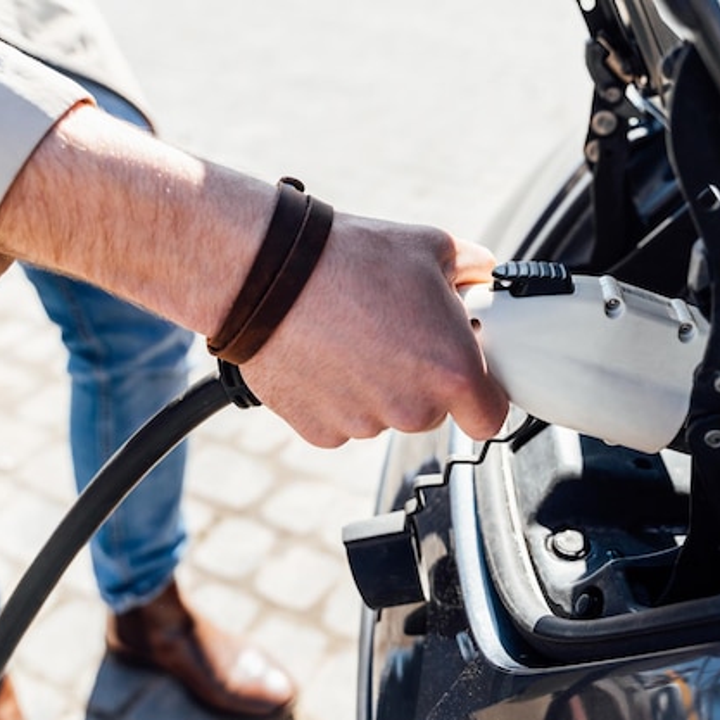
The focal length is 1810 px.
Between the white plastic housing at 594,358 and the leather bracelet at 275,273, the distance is 13.5 cm.
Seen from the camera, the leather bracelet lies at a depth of 70.4 cm.
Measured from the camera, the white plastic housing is 73.4 cm away.
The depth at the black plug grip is 73.4 cm.
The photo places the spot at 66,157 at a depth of 72.1 cm.
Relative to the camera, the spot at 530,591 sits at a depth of 75.4 cm.
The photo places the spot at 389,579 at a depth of 79.9 cm.
